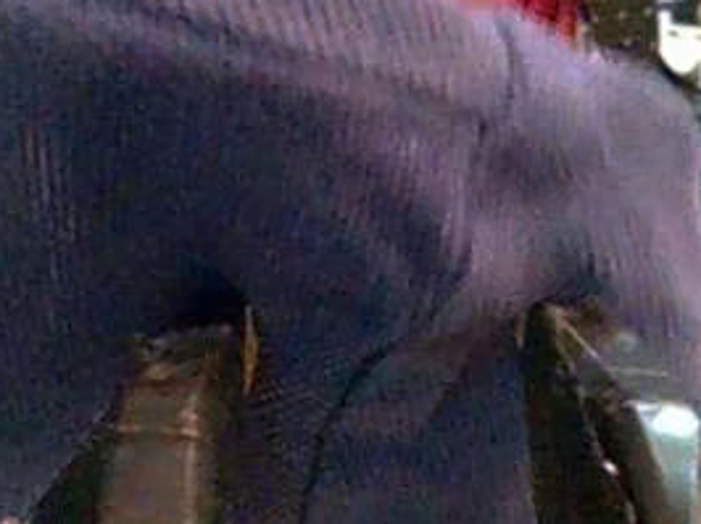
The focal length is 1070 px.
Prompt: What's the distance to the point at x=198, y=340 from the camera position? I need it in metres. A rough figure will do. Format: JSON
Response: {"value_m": 0.09}

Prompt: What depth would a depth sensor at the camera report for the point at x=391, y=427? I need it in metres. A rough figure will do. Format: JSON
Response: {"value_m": 0.10}

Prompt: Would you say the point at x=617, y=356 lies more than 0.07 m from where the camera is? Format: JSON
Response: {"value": true}

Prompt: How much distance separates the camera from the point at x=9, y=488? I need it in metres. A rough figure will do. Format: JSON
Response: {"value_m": 0.10}

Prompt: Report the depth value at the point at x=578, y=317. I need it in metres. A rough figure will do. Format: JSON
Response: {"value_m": 0.10}

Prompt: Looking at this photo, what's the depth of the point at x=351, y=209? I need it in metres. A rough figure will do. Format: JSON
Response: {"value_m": 0.09}

